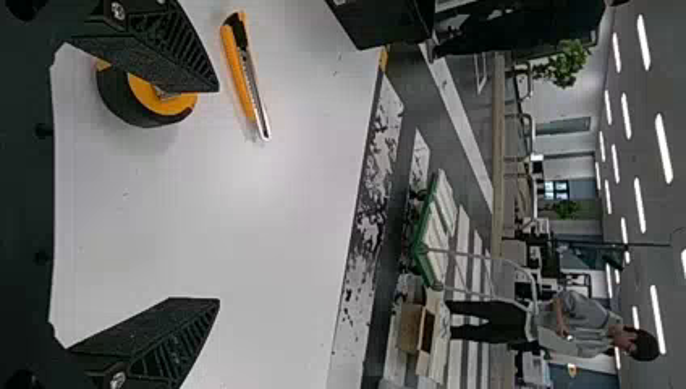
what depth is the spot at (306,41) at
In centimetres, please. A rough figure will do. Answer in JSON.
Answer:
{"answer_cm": 55}
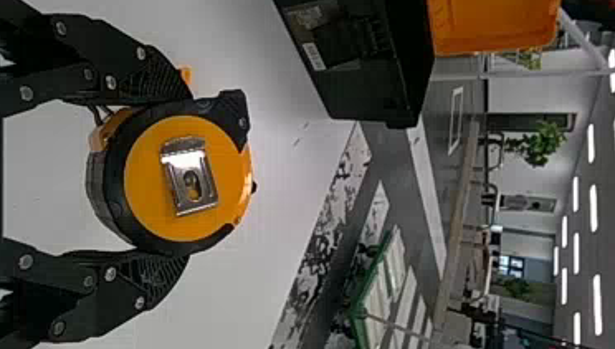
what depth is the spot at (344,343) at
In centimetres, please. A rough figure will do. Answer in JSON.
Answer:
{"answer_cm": 276}
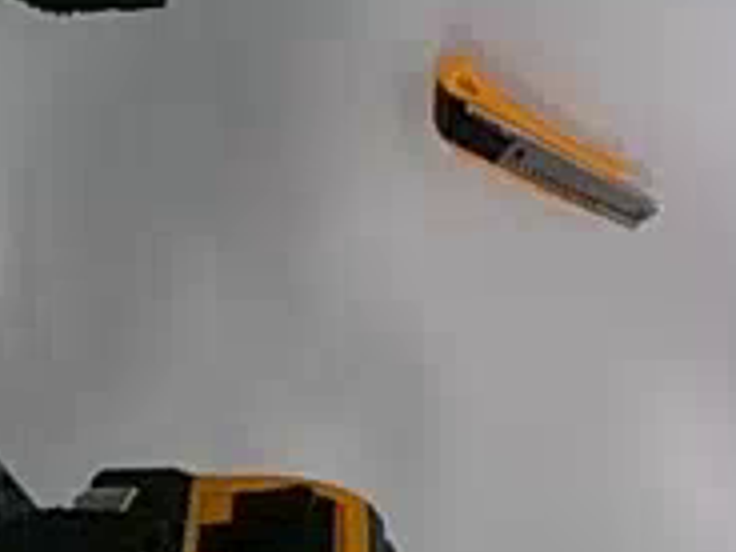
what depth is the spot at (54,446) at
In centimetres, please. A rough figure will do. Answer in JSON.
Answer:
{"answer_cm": 43}
